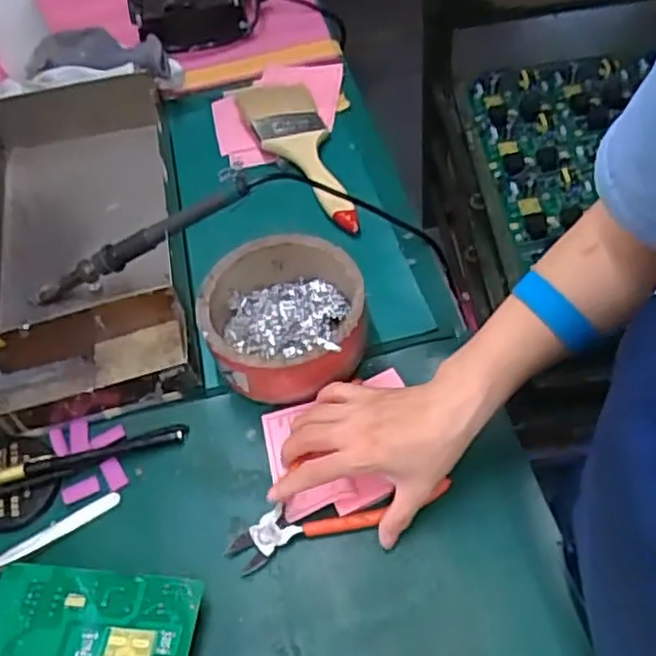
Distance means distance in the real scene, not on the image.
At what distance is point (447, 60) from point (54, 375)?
885 mm

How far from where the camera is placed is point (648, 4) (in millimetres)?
1138

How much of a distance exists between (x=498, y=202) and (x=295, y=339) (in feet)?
1.938

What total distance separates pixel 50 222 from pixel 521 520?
1.564 ft

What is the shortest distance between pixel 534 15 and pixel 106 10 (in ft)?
2.124

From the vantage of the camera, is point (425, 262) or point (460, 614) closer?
point (460, 614)

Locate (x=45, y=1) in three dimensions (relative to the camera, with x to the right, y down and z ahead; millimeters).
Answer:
(-343, -396, 896)

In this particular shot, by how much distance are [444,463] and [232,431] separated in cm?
16.9

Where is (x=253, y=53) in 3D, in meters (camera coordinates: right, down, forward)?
(-0.082, -0.303, 0.802)

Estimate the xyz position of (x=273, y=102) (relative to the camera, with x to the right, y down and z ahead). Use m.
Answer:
(-0.052, -0.219, 0.702)

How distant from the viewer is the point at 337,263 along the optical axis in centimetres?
54.6

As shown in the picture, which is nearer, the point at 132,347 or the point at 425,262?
the point at 132,347

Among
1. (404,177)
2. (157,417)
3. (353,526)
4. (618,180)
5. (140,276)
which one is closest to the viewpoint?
(618,180)

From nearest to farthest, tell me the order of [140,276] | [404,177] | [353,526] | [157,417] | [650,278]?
[650,278]
[353,526]
[157,417]
[140,276]
[404,177]

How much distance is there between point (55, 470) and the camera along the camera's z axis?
51.0cm

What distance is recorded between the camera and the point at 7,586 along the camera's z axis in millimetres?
452

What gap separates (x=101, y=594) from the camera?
0.445m

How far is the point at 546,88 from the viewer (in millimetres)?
1178

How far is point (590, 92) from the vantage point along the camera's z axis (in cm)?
115.1

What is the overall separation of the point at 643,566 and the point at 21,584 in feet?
1.250

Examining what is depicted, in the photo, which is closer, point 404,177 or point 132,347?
point 132,347

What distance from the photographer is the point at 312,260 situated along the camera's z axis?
1.858 feet

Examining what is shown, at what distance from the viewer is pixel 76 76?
682 mm
